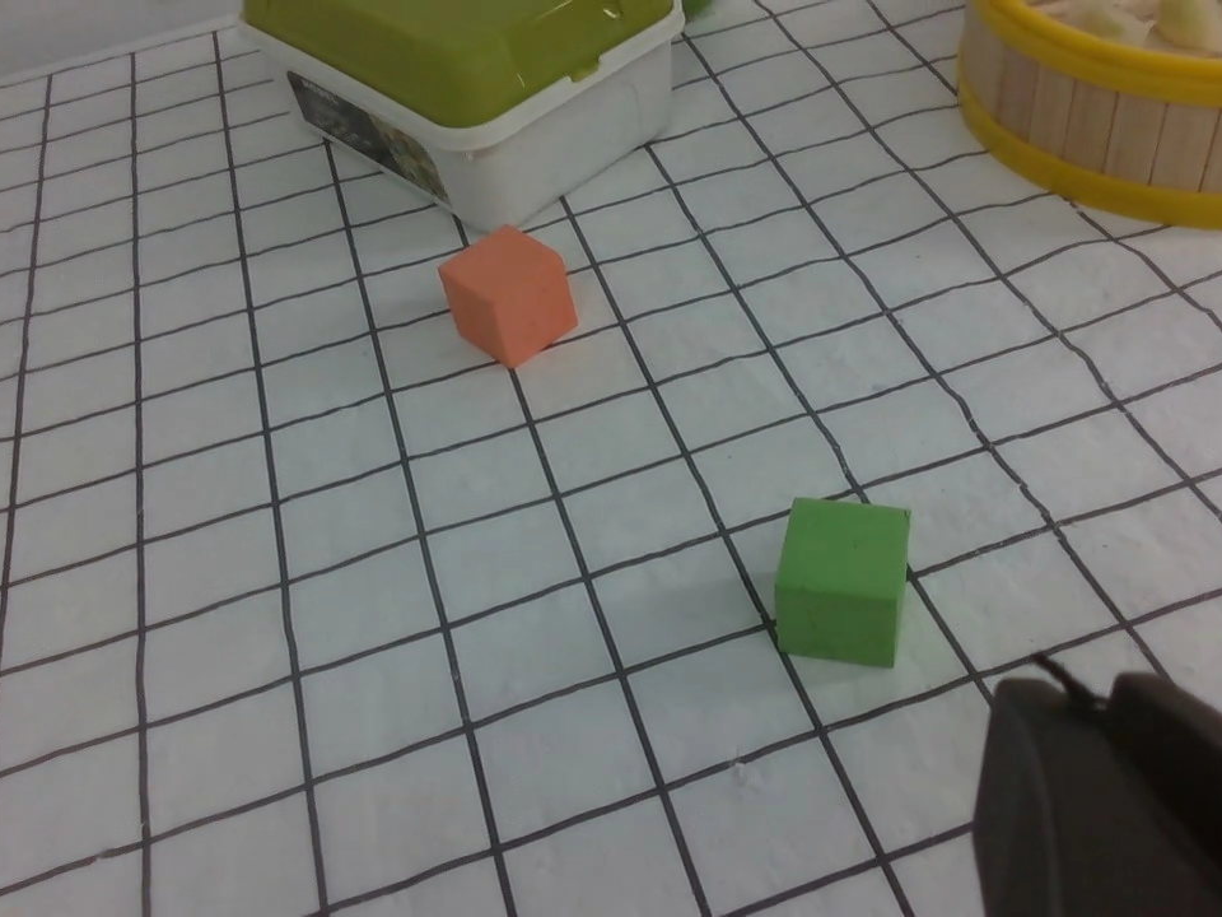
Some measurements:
[request] Tell me how wide the green cube @ (843, 583) is. [cm]
[reply] 3.6
[request] how far away is the green cube @ (843, 583) from the camera in this shot
[cm]
[reply] 32.2
